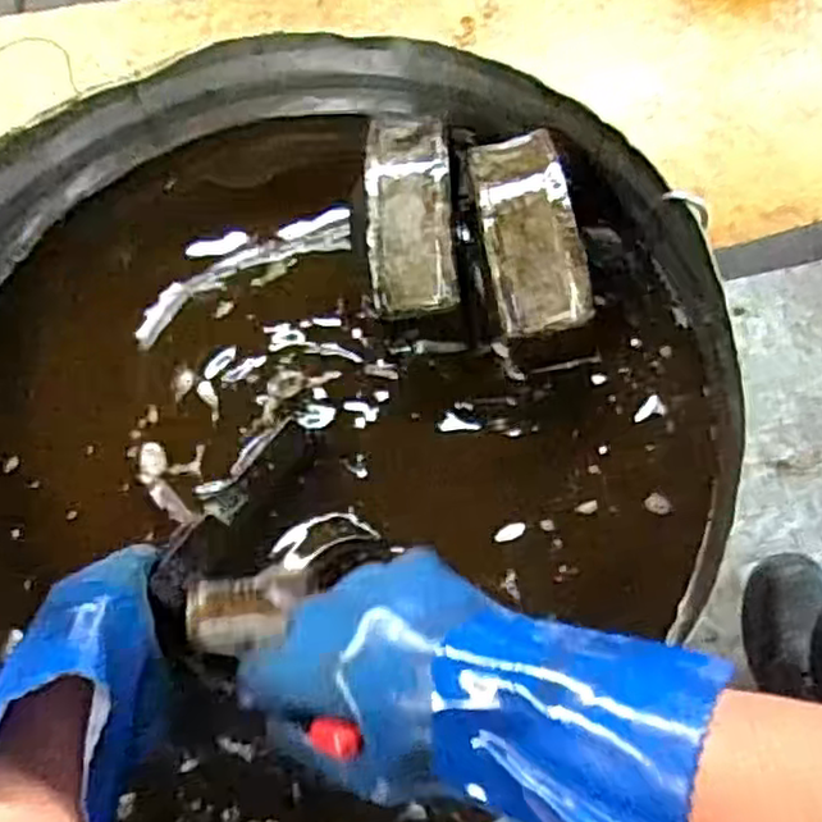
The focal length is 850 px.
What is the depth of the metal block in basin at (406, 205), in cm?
59.9
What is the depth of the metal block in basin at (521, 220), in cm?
58.0
